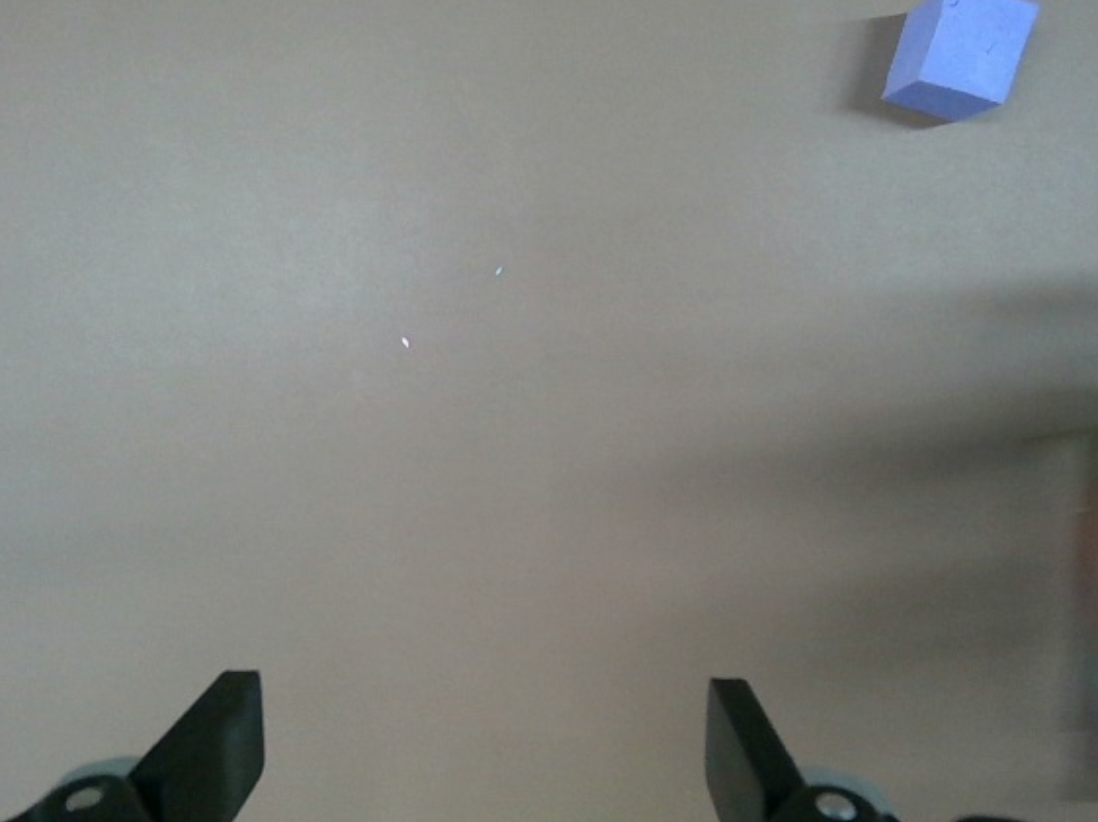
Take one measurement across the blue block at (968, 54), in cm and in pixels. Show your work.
Real size ≈ 8.0 cm
Edge pixels: (901, 34), (1017, 69)
Size in the image = √((1017 − 901)² + (69 − 34)²) = 121 px
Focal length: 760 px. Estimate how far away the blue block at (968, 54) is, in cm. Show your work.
Depth = focal length × real size ÷ size in the image = 760 × 8.0 ÷ 121 = 50.2 cm
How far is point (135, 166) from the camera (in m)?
0.563
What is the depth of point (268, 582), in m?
0.622
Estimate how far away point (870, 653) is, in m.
0.625
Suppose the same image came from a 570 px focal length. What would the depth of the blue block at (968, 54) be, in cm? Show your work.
Depth = focal length × real size ÷ size in the image = 570 × 8.0 ÷ 121 = 37.7 cm
